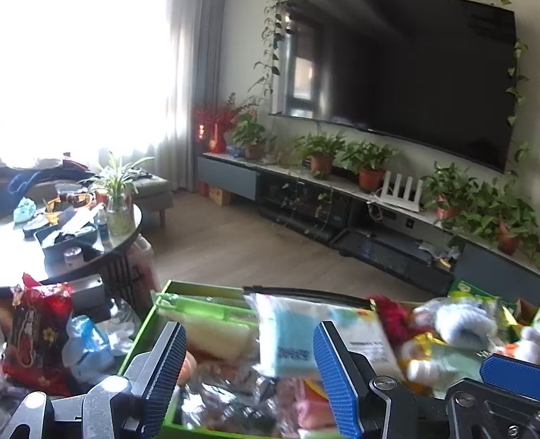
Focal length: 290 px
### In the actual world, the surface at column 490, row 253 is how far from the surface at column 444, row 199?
Close to 0.35 m.

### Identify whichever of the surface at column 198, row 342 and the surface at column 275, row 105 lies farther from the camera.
My answer is the surface at column 275, row 105.

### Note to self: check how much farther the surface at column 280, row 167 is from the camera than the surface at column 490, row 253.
It's 0.90 m farther away.

